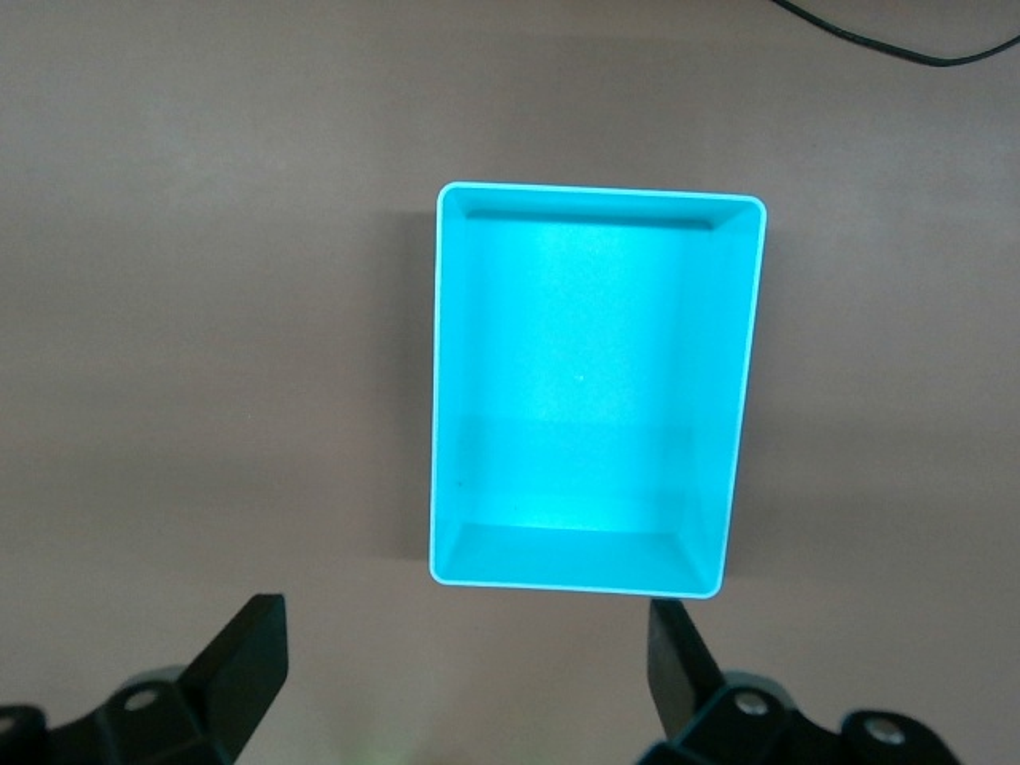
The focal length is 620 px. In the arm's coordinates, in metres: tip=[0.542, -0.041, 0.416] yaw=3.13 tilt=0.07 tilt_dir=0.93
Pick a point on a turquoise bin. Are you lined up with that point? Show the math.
Turquoise bin: pixel (593, 391)
Where the gripper would land: (515, 374)
Error right in the picture ≈ 0.071 m
Error up in the picture ≈ -0.015 m
Picture right, in the arm's axes = (cos(yaw), sin(yaw)) = (cos(3.13), sin(3.13)) = (-1.000, 0.012)
Picture up, in the arm's axes = (-sin(yaw), cos(yaw)) = (-0.012, -1.000)
Move = error right × picture right + error up × picture up = 0.071 × (-1.000, 0.012) + (-0.015) × (-0.012, -1.000) = (-0.071, 0.016) m
New position = tip + move = (0.542, -0.041) + (-0.071, 0.016) = (0.471, -0.025) m
Distance to move = √((-0.071)² + 0.016²) = 0.073 m
Lined up (within 0.02 m)? 0.073 ≥ 0.02, so no
